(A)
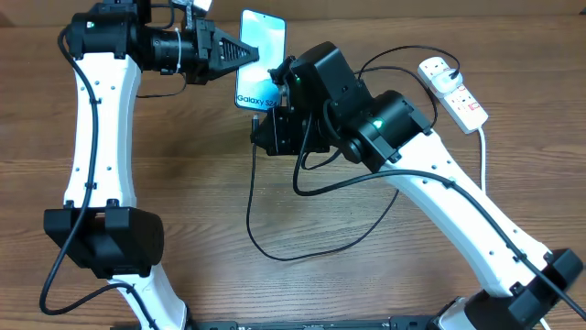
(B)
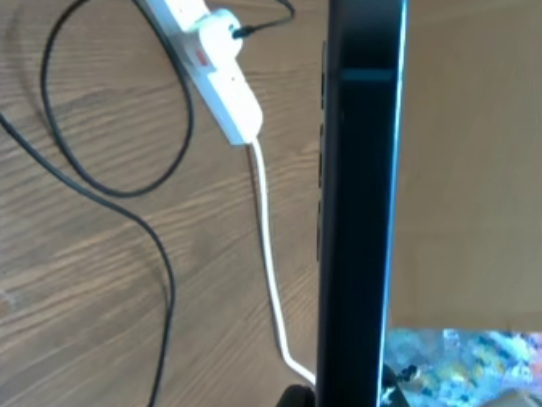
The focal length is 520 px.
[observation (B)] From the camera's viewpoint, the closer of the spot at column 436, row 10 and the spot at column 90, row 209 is the spot at column 90, row 209.
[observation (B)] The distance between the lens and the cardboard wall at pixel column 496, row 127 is eighty-nine centimetres.
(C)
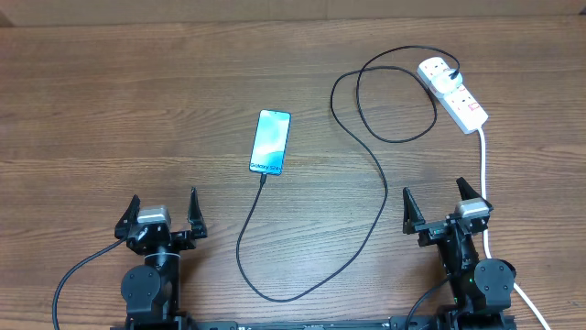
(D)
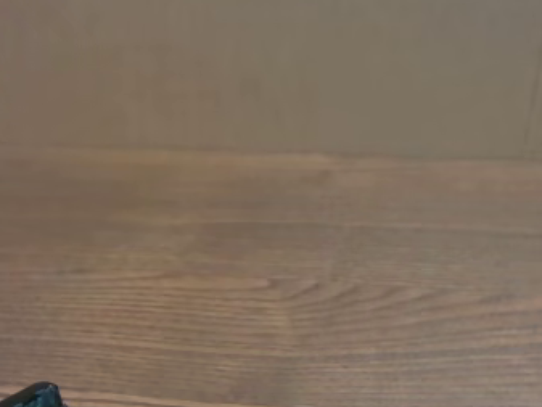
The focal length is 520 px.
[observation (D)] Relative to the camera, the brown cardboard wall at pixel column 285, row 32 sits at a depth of fifty-seven centimetres.
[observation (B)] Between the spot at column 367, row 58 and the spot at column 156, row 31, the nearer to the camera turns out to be the spot at column 367, row 58.
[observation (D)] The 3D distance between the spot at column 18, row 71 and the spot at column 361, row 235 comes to forty-six centimetres.
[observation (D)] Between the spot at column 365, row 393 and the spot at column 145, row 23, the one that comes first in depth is the spot at column 365, row 393.
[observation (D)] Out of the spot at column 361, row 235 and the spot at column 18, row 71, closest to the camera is the spot at column 361, row 235.
